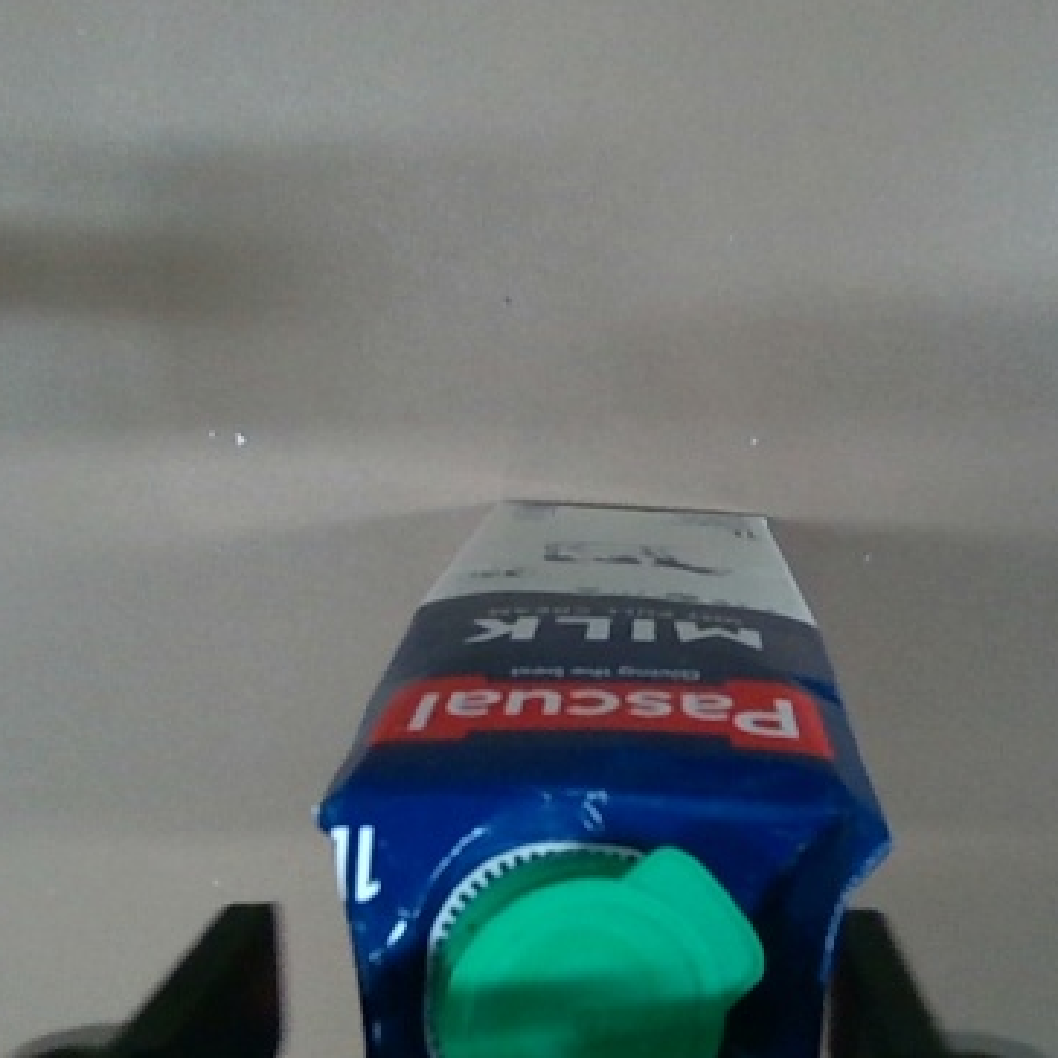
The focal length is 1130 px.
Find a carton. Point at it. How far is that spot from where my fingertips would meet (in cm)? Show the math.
Where the fingertips would meet: pixel (551, 990), depth: about 16.4 cm
Carton: pixel (603, 731), depth: about 12.7 cm
Forward = object depth - fingertip depth = 12.7 - 16.4 = -3.7 cm
Right of the fingertips: about 0.8 cm
Down from the fingertips: about -4.3 cm
Total distance = sqrt(forward^2 + right^2 + down^2) = sqrt((-3.7)^2 + 0.8^2 + (-4.3)^2) = 5.7 cm
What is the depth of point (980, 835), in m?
0.318
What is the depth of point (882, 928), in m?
0.144
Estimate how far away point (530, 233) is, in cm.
28.2
